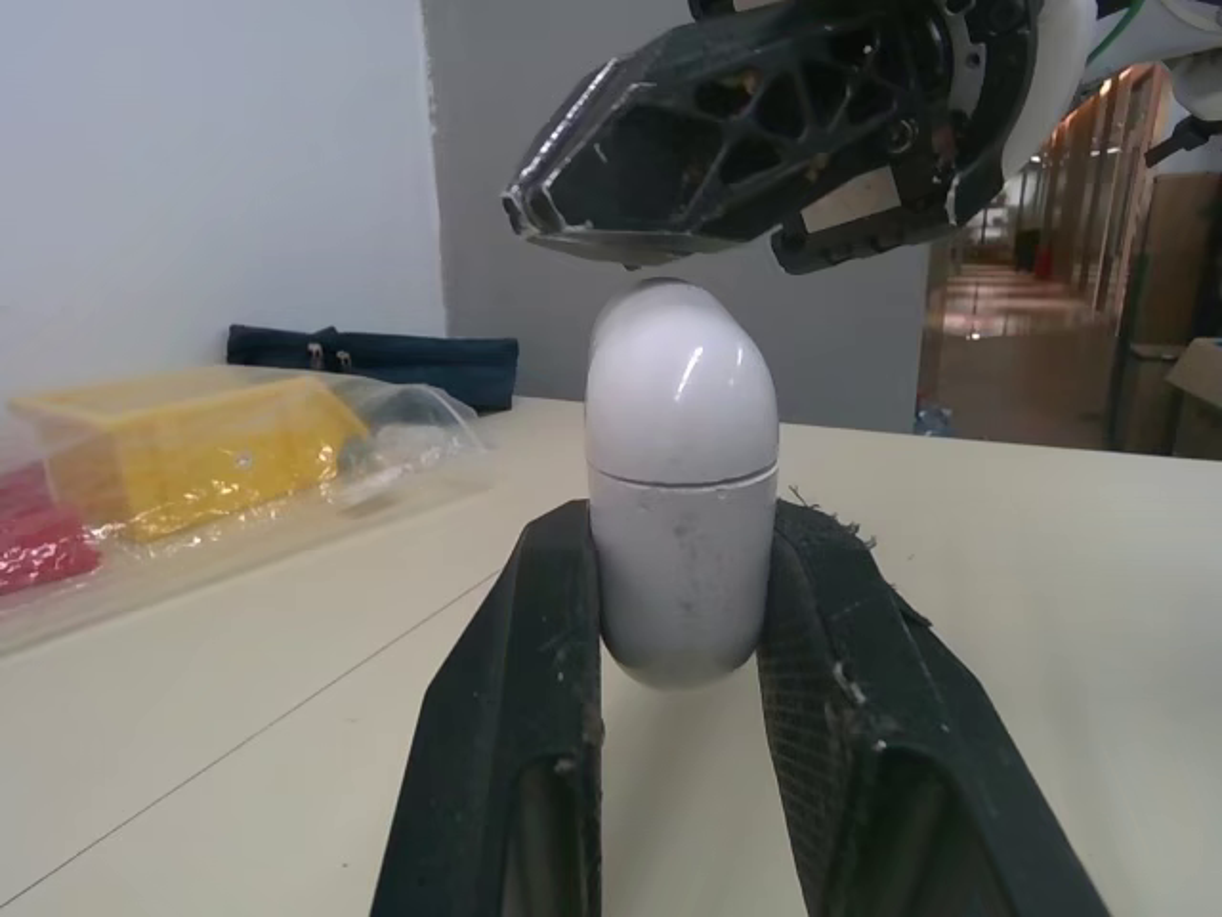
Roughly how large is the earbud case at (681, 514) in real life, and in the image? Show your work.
Real span ≈ 4.5 cm
Endpoints: (681, 281), (681, 686)
Span in pixels = 686 − 281 = 405 px
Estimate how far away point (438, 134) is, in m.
0.880
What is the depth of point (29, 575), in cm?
35.2
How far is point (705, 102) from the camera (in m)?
0.095
